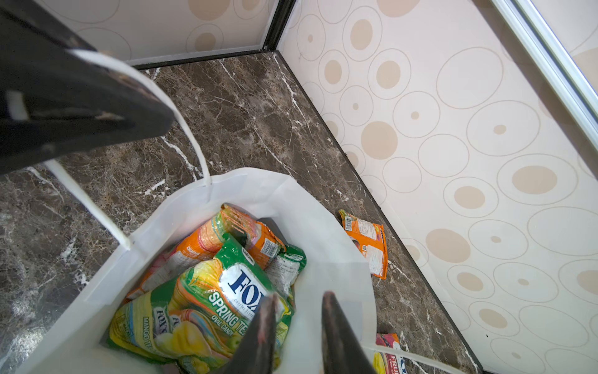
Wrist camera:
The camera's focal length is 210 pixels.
After turning this image 90 degrees to the left, is the green packet at (207,291) in the top or bottom half?
[a] bottom
[b] top
[a]
If the camera pans steadily, which direction, left or right, keeps the green packet at (207,291) in view the longest?
[a] right
[b] left
[b]
